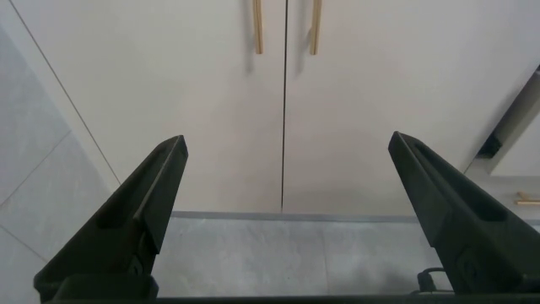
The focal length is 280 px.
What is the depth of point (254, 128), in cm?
50.3
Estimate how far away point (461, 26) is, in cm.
37.4
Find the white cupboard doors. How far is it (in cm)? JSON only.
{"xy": [380, 101], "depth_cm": 46.0}
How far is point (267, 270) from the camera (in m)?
0.700
